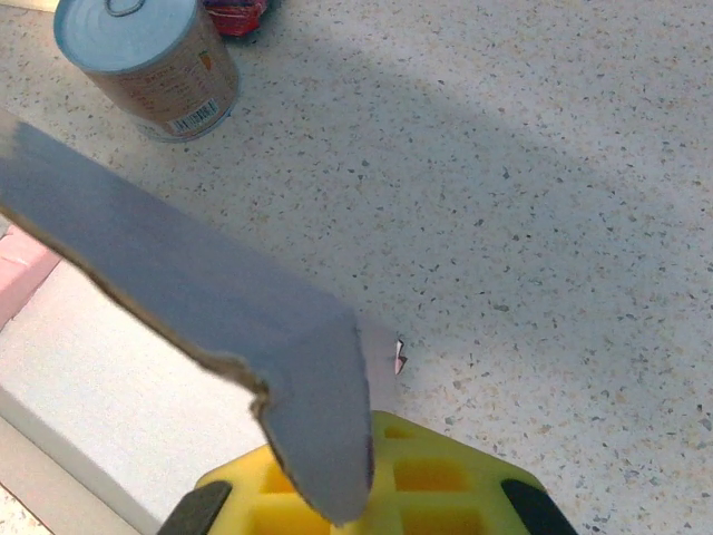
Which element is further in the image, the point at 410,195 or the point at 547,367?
the point at 410,195

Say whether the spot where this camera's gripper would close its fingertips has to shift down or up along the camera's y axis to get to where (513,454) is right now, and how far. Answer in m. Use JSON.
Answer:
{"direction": "down", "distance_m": 0.049}

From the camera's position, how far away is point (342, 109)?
0.261 metres

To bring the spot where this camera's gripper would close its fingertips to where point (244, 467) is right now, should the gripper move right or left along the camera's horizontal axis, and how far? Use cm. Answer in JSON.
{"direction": "left", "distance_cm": 1.9}

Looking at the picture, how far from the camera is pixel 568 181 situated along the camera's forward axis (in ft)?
0.767

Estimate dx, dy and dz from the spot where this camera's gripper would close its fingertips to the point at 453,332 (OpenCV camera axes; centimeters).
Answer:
(4.6, -0.4, 12.4)

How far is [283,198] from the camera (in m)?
0.247

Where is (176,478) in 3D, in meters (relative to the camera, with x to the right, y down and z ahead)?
(-0.088, 0.100, 0.209)

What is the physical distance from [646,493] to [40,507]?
28.3 centimetres

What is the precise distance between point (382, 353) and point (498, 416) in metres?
0.062

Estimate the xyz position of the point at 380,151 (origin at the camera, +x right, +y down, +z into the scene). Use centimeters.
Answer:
(1.3, -6.9, 25.0)

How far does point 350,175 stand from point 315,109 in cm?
5.0

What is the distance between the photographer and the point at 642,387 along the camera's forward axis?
201mm

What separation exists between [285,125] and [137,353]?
15.4 centimetres

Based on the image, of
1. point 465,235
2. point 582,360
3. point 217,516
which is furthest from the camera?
point 465,235

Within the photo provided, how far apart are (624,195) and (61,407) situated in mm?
316

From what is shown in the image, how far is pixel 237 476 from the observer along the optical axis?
0.214ft

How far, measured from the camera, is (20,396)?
22.9 centimetres

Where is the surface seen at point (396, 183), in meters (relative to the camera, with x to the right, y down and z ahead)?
(0.021, -0.049, 0.243)

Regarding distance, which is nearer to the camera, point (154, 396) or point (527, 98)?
point (154, 396)

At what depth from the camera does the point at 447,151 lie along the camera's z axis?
0.246 meters

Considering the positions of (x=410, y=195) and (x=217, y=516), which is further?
(x=410, y=195)

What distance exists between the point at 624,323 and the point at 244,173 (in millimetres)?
217

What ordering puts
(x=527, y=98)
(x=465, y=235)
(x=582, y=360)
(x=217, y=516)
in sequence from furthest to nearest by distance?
(x=527, y=98) > (x=465, y=235) > (x=582, y=360) > (x=217, y=516)

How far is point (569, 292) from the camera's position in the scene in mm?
217

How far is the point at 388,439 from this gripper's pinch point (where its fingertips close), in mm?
17

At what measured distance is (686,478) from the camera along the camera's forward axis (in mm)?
189
